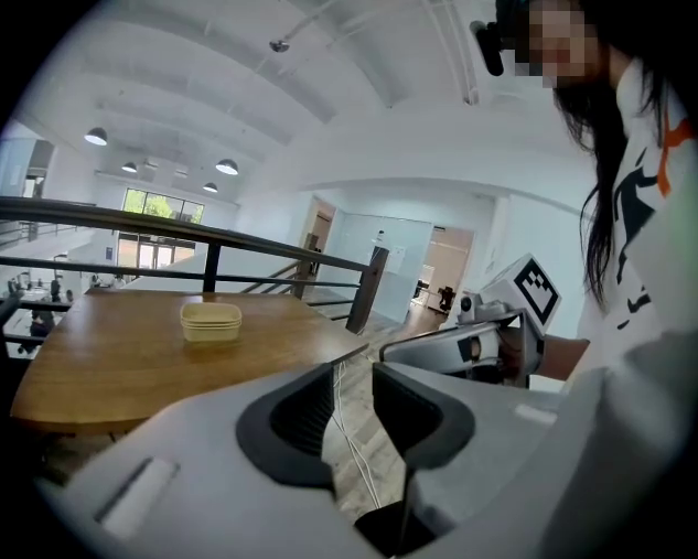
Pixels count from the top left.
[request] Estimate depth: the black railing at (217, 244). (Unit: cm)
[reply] The camera is 65.5 centimeters from the black railing at (217, 244).
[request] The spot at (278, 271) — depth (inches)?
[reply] That's 97.0 inches.
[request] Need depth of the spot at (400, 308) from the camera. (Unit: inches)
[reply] I'd say 137.7 inches.
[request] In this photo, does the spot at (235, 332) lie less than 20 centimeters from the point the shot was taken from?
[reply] nope
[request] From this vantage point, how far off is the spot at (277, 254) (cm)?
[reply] Roughly 93.1 centimeters.
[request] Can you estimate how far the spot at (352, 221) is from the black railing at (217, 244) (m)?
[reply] I'd say 3.858 meters.
